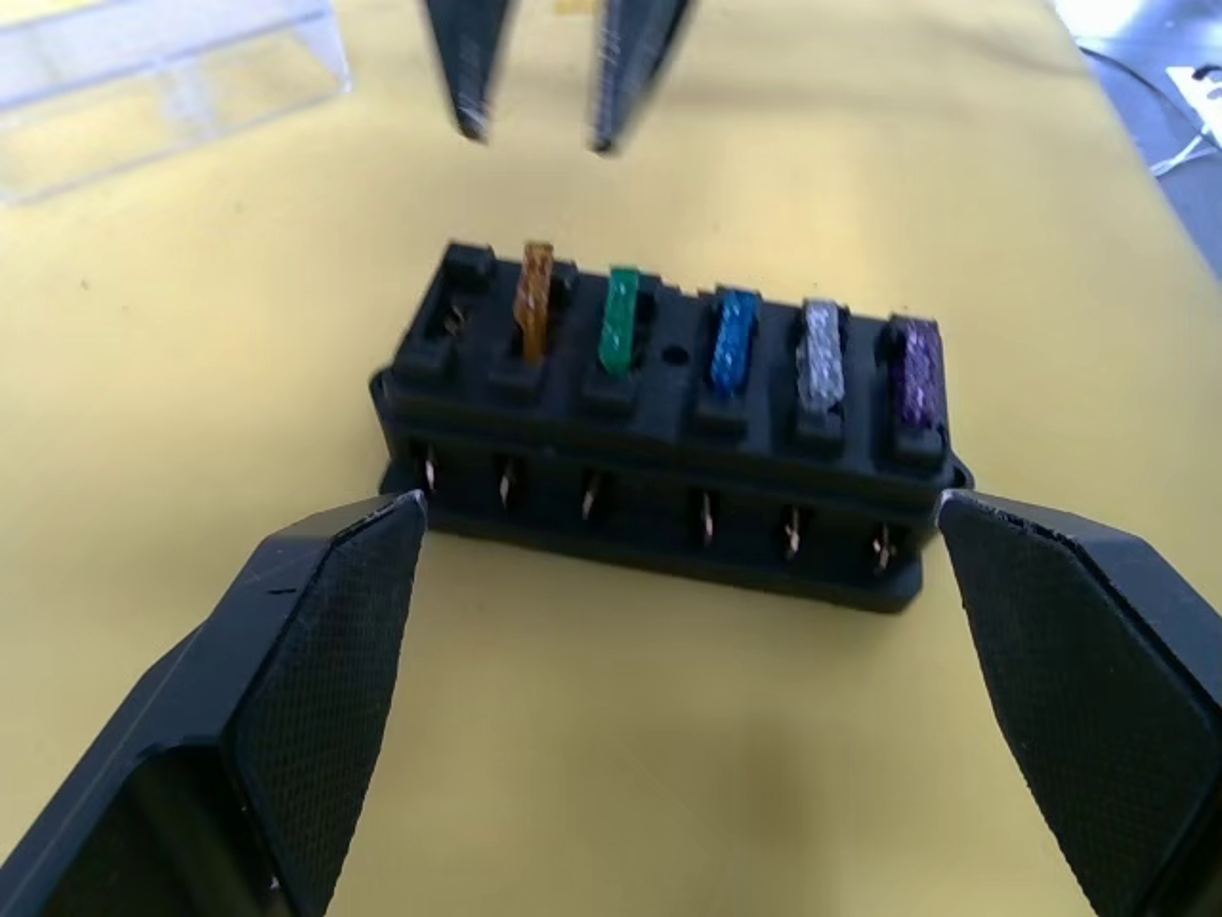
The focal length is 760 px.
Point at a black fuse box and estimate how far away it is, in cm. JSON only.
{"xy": [638, 469], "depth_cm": 12.3}
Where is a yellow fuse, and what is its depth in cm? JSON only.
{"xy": [537, 262], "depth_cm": 12.9}
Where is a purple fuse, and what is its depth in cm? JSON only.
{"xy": [919, 381], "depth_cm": 11.9}
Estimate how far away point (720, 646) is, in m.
0.13
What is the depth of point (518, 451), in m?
0.12
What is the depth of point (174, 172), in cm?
18.9
